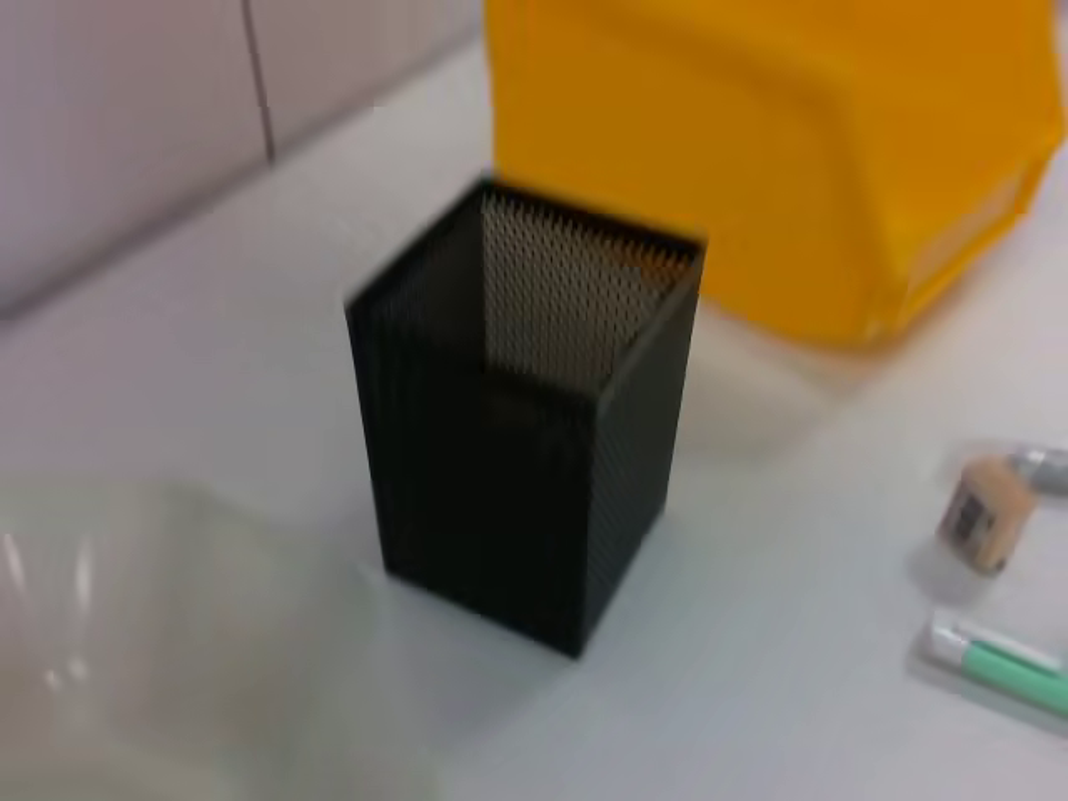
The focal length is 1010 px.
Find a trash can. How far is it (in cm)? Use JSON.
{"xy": [521, 342], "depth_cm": 32.9}
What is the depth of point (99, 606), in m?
0.293
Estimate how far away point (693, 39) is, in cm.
35.9
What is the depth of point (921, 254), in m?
0.359
